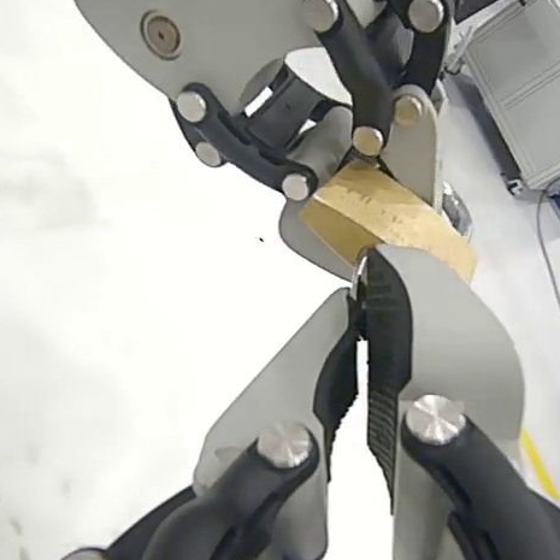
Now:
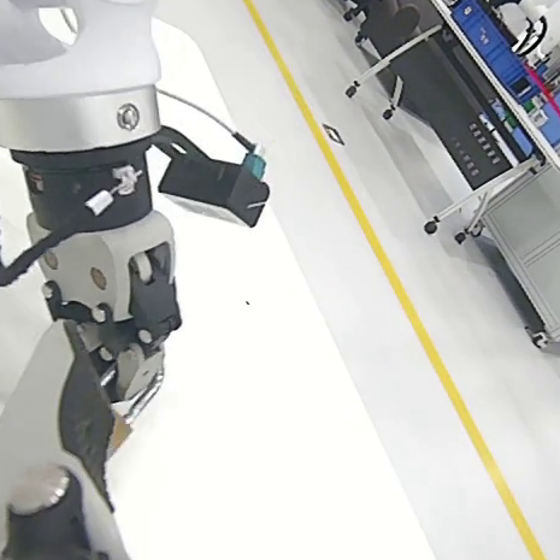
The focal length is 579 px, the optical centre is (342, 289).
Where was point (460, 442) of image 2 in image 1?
hidden
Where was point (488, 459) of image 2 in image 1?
hidden
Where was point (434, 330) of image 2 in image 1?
hidden
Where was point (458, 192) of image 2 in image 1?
hidden
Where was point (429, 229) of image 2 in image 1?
hidden
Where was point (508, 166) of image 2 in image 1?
out of view
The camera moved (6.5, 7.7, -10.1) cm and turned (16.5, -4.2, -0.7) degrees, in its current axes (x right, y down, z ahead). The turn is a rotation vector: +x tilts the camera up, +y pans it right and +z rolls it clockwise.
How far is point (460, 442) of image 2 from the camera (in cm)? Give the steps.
In image 1: hidden, so can't triangulate
Depth ~ 204.2 cm
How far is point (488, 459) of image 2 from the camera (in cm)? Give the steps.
In image 1: hidden, so can't triangulate
Depth ~ 211.3 cm
